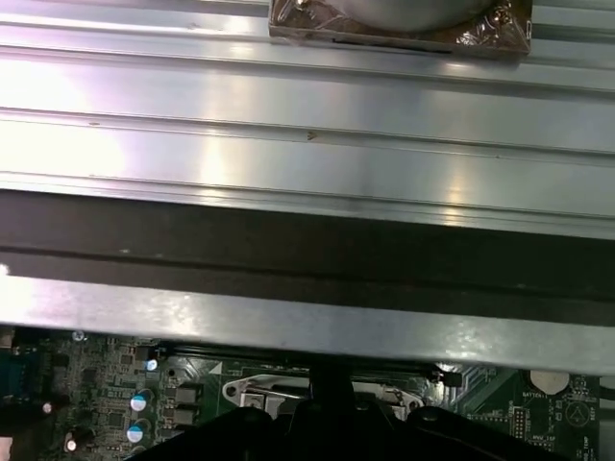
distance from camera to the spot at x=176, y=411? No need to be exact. 19 cm
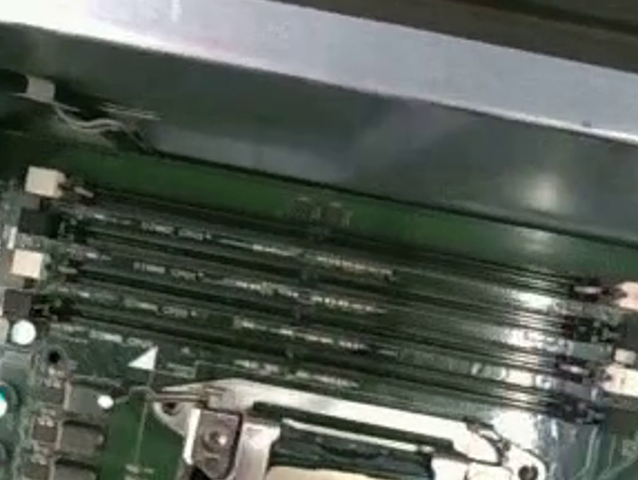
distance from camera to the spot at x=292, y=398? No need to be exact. 23 cm
